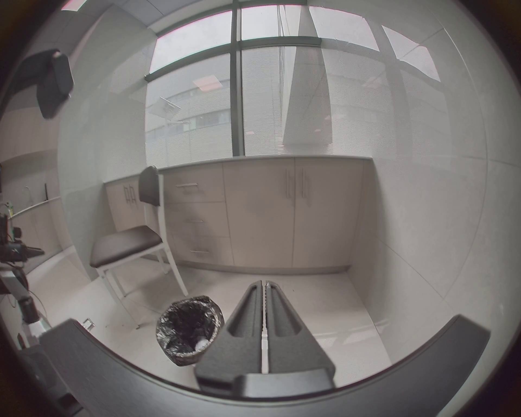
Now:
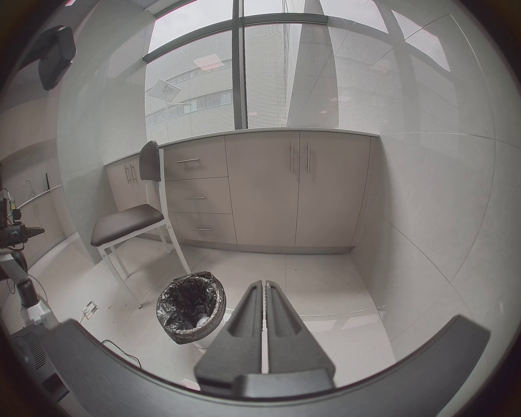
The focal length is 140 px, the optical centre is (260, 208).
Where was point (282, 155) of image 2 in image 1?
[278, 180]
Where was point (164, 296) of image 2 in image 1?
[163, 320]
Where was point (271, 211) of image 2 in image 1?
[268, 234]
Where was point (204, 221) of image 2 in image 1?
[202, 244]
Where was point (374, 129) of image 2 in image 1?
[366, 150]
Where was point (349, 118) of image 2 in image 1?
[342, 135]
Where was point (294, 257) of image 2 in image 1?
[292, 277]
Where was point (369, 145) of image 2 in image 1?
[361, 168]
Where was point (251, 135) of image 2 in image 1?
[248, 162]
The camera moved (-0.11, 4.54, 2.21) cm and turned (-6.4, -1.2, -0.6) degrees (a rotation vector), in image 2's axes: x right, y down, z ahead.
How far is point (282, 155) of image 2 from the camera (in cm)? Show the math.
Match in image 1: (278, 180)
Lens distortion: small
Corrected for the turn = (278, 180) rotated by (6.4, 1.2, 0.6) degrees = (282, 163)
Parallax in y = 163 - 155 = 8 px, too small to triangulate
Depth ≈ 66.2 cm
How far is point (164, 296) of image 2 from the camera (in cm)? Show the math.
Match in image 1: (163, 320)
Lens distortion: too large to triangulate
Depth ≈ 38.7 cm
